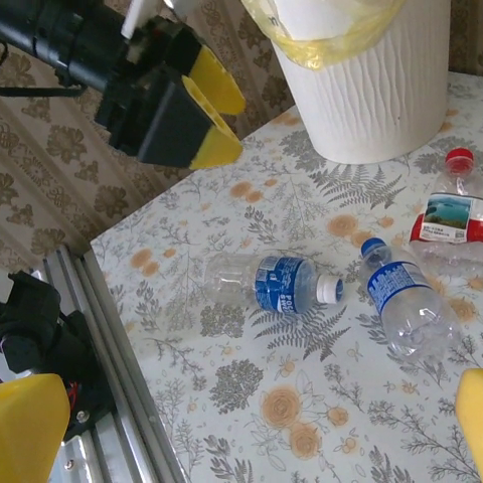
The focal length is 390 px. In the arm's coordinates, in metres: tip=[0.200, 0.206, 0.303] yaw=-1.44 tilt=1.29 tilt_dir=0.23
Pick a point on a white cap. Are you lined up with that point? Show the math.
White cap: at (329, 284)
Spot straight below the gripper: below the picture
Gap right in the picture: about -0.003 m
Gap up in the picture: about 0.232 m
Picture right, in the arm's axes = (cos(yaw), sin(yaw)) = (cos(-1.44), sin(-1.44)) = (0.130, -0.991)
Picture up, in the arm's axes = (-sin(yaw), cos(yaw)) = (0.991, 0.130)
Move = gap right * picture right + gap up * picture up = -0.003 * (0.130, -0.991) + 0.232 * (0.991, 0.130) = (0.230, 0.033) m
Goal = tip + move = (0.200, 0.206) + (0.230, 0.033) = (0.430, 0.239) m
Length of the move = sqrt(0.230^2 + 0.033^2) = 0.232 m
Lined up (within 0.02 m)? 0.232 >= 0.02, so no
